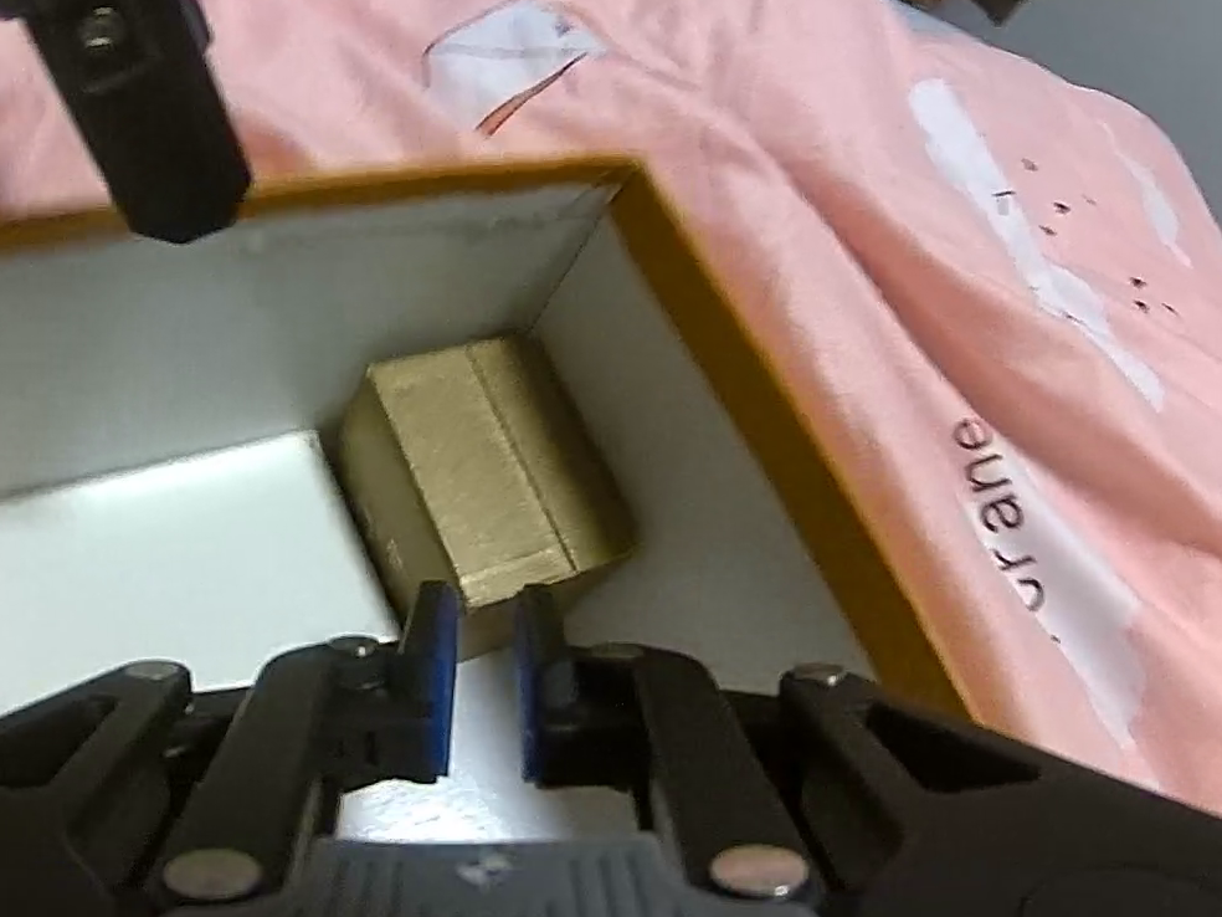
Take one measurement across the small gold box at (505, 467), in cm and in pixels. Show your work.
Actual size ~ 5.5 cm
Edges: (359, 532), (587, 431)
Size in the image = sqrt((587 - 359)**2 + (532 - 431)**2) = 249 px
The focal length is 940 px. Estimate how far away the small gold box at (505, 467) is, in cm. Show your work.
Distance = focal length * actual size / size in the image = 940 * 5.5 / 249 = 20.8 cm
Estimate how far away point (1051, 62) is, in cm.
149.9
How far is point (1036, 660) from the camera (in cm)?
25.3
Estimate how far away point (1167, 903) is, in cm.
4.2
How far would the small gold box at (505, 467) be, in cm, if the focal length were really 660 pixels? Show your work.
Distance = focal length * actual size / size in the image = 660 * 5.5 / 249 = 14.6 cm
